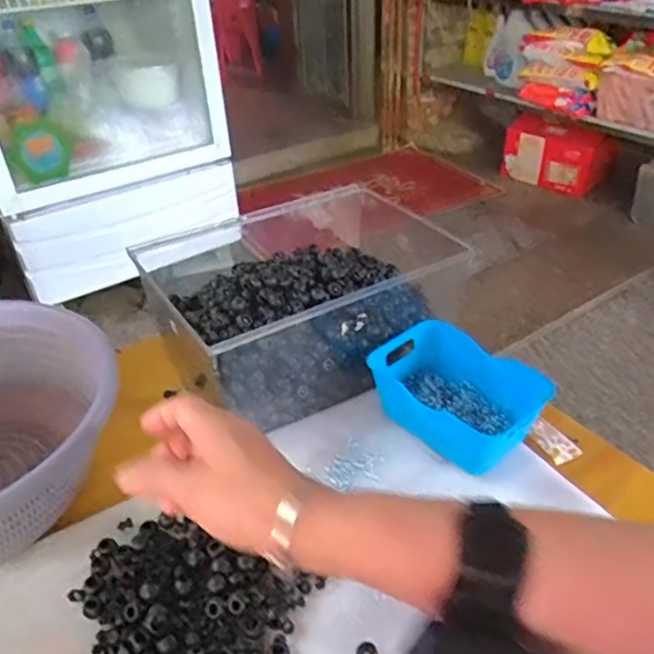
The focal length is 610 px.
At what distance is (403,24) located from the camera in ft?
8.70

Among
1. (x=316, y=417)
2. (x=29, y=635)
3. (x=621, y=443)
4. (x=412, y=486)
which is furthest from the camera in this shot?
(x=621, y=443)

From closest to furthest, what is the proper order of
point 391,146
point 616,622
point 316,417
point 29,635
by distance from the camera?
point 616,622
point 29,635
point 316,417
point 391,146

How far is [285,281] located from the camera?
0.61 metres

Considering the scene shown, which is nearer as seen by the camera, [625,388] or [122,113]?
[625,388]

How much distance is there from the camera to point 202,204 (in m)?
1.68

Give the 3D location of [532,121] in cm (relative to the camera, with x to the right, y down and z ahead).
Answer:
(78.9, -78.9, 232.5)

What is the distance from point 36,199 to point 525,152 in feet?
5.79

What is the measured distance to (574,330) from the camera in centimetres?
156.8

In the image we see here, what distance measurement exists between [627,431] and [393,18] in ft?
6.87

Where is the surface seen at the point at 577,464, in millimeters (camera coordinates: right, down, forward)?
(240, 132, 581)

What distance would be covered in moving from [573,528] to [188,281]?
1650mm

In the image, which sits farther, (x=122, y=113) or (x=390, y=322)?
(x=122, y=113)

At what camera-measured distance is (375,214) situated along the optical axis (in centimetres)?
72.1

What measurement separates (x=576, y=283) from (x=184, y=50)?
1248mm

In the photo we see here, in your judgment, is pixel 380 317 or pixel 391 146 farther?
pixel 391 146

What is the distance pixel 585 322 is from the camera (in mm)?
1586

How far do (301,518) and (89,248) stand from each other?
139.2 centimetres

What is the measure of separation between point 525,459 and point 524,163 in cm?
207.6

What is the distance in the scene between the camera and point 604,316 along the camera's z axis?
160.7 cm

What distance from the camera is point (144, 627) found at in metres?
0.41

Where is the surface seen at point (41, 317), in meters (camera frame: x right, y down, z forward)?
(-0.282, -0.009, 0.599)

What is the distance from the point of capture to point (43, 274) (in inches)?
58.48
